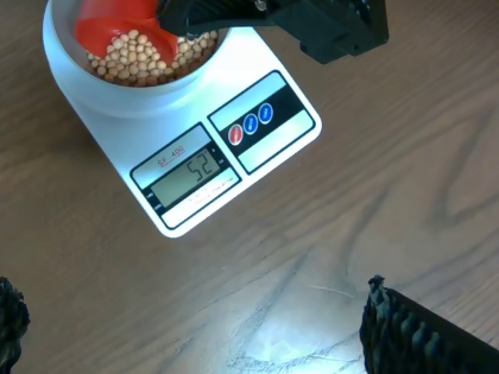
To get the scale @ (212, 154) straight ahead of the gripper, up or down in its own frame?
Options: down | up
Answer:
down
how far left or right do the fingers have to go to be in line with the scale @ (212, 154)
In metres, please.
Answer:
Right by 0.012 m
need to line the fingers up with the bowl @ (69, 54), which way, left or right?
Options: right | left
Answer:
left
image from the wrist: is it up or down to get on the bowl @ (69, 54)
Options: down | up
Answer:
up
